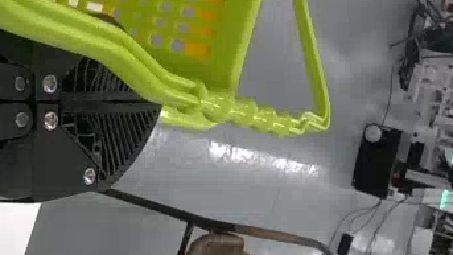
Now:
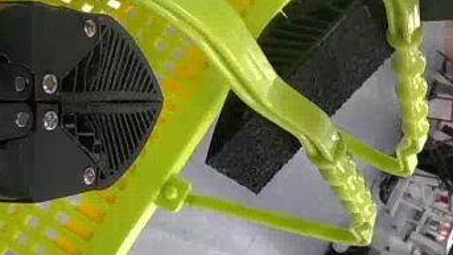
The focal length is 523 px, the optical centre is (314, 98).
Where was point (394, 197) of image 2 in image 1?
[413, 83]
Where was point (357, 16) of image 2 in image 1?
out of view
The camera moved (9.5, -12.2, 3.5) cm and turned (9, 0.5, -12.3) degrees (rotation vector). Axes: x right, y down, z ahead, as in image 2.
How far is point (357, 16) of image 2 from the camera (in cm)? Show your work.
Match in image 1: out of view, so can't triangulate
Depth by eye ≈ 17.7 cm
